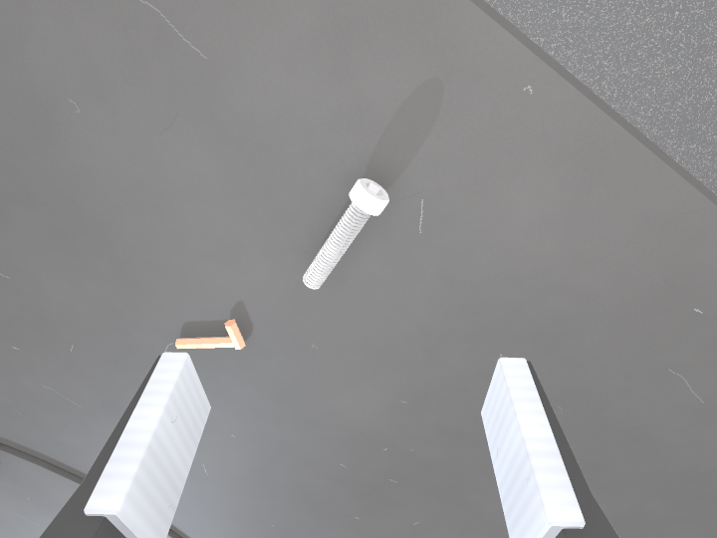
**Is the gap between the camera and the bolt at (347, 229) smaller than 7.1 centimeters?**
no

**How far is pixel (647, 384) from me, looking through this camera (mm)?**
165 millimeters

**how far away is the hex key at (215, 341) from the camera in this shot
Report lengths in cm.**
18.7 centimeters

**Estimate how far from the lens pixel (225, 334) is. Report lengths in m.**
0.189 meters

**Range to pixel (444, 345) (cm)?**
17.1 centimeters

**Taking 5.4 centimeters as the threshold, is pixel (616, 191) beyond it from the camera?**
yes

